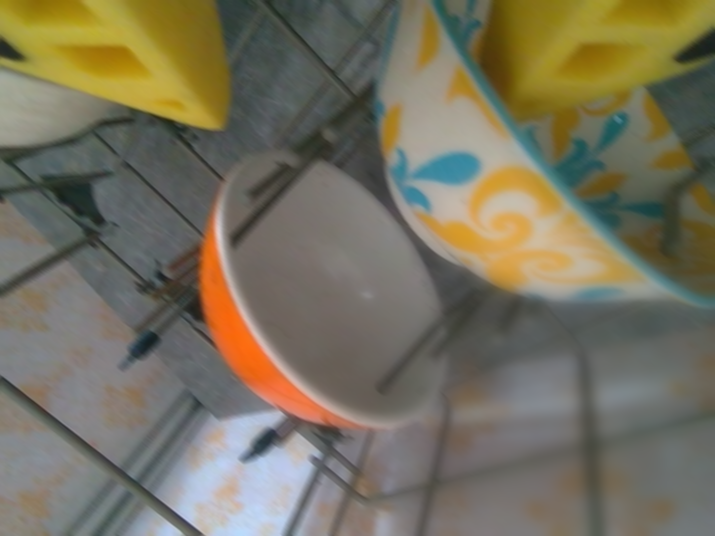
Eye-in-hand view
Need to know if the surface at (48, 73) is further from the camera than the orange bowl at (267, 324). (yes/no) No
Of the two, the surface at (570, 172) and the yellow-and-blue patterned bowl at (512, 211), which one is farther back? Comparing how far the surface at (570, 172) and the yellow-and-blue patterned bowl at (512, 211) are from the camera, the farther is the surface at (570, 172).
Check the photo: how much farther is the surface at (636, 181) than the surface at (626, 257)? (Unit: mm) The depth of the surface at (636, 181) exceeds that of the surface at (626, 257) by 70 millimetres.
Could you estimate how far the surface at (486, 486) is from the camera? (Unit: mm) From the lens, the surface at (486, 486) is about 237 millimetres away.
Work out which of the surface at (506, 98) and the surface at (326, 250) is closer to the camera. Of the surface at (326, 250) and the surface at (506, 98), the one nearer the lens is the surface at (506, 98).
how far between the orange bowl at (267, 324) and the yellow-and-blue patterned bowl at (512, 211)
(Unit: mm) The straight-line distance between the orange bowl at (267, 324) and the yellow-and-blue patterned bowl at (512, 211) is 78 millimetres.
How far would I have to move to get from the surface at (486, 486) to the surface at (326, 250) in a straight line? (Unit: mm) The surface at (486, 486) and the surface at (326, 250) are 158 millimetres apart.
